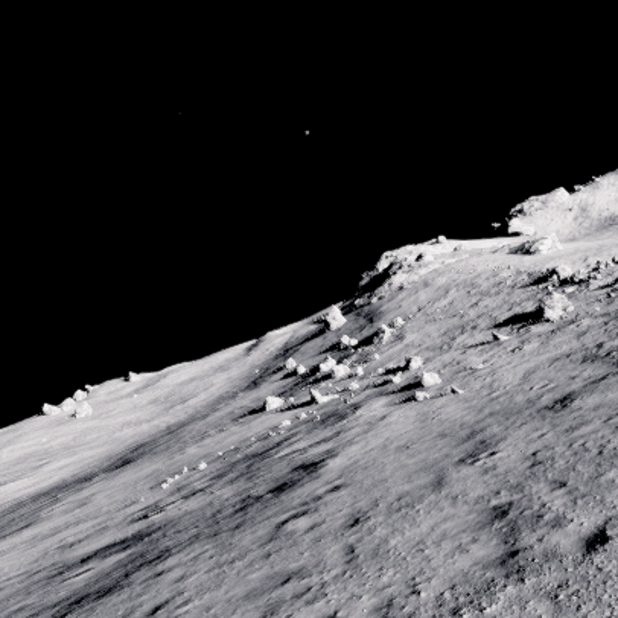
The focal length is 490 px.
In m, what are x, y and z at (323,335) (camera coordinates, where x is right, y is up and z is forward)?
(1.77, -4.25, 79.48)

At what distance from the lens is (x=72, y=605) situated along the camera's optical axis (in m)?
11.4

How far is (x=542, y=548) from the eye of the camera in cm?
804

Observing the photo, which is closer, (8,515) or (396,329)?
(8,515)

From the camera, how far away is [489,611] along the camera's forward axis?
6.92 meters

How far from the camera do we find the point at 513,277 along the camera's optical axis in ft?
190

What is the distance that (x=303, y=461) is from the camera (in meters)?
18.5

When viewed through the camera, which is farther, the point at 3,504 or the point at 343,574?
the point at 3,504

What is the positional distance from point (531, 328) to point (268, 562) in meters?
27.1

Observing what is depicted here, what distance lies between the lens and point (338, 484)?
14352mm

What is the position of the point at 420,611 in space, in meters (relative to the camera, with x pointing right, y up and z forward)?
(1.49, -4.21, 7.32)

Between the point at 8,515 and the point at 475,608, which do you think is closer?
the point at 475,608

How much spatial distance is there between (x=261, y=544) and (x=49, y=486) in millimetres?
40559

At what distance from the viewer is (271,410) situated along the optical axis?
37835mm

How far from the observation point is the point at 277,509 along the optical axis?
1387 cm

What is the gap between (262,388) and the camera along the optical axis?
2346 inches

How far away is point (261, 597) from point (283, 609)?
0.81 m

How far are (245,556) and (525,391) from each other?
1157 centimetres

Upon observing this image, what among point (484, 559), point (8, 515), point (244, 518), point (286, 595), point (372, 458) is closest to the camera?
point (484, 559)

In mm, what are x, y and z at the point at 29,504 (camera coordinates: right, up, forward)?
(-21434, -15001, 35415)

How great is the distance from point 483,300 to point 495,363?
88.3ft

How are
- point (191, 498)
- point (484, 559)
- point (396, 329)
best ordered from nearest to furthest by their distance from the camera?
1. point (484, 559)
2. point (191, 498)
3. point (396, 329)

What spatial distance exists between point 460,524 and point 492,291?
47.7 meters
